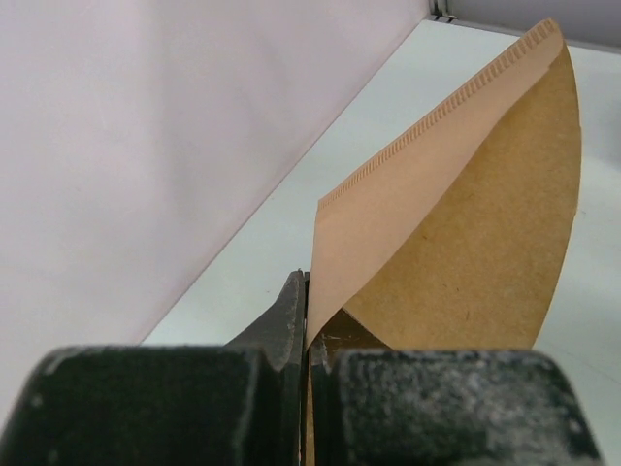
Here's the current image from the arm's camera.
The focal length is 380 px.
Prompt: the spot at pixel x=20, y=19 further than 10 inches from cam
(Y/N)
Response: Y

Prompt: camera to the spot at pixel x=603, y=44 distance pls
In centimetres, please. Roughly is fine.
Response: 61 centimetres

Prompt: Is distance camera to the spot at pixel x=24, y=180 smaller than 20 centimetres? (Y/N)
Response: N

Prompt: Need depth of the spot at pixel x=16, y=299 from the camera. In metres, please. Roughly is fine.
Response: 0.48 metres

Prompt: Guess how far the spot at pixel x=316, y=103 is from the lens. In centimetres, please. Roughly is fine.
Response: 67 centimetres

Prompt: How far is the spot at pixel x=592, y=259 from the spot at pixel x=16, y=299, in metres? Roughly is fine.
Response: 0.72 metres

